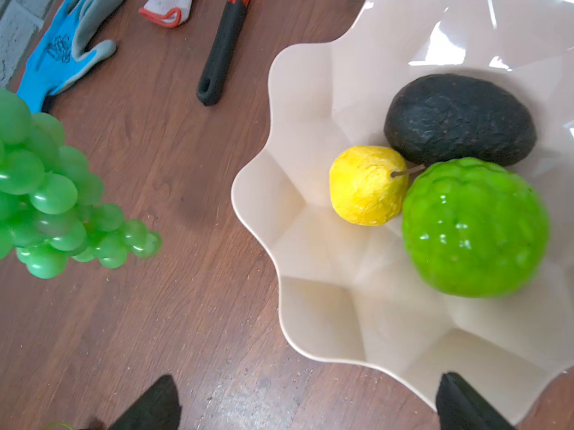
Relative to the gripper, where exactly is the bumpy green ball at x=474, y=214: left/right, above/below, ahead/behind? 8.2 cm to the right, 2.0 cm up and 7.2 cm forward.
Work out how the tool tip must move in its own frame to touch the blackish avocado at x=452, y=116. Roughly 8.8 cm to the right, 5.4 cm up and 12.5 cm forward.
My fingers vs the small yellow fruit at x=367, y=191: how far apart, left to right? Close to 3.8 cm to the right.
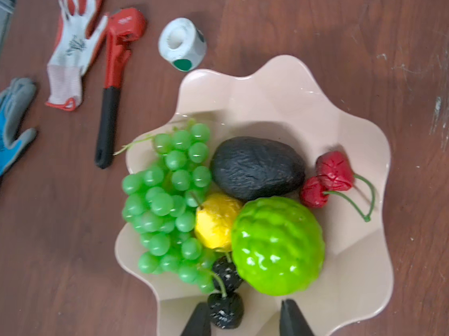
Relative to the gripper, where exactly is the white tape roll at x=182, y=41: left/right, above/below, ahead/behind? 7.5 cm to the left, 6.3 cm up and 30.3 cm forward.
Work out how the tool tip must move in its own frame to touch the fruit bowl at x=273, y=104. Roughly 2.9 cm to the right, 1.7 cm up and 19.6 cm forward.
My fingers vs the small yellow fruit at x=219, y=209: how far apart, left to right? Close to 2.2 cm to the left.
